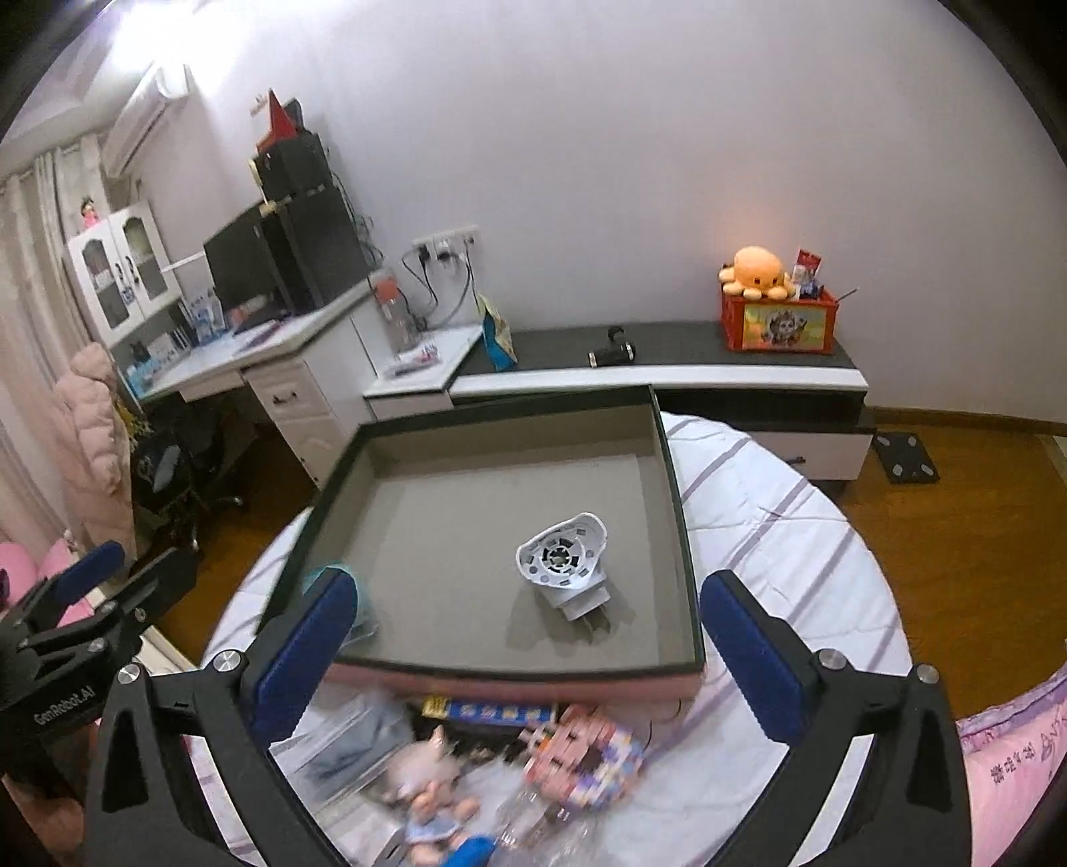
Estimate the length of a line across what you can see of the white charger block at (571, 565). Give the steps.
Actual size ≈ 5.6 cm
Edge pixels: (550, 527), (594, 608)
Apparent size = √((594 - 550)² + (608 - 527)²) = 92 px
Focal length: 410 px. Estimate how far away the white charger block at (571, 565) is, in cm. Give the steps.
Depth = focal length × actual size / apparent size = 410 × 5.6 / 92 = 25.0 cm
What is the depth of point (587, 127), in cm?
86.4
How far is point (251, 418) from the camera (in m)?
2.15
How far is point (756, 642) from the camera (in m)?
0.07
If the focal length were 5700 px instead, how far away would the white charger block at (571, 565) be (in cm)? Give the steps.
Depth = focal length × actual size / apparent size = 5700 × 5.6 / 92 = 347.0 cm
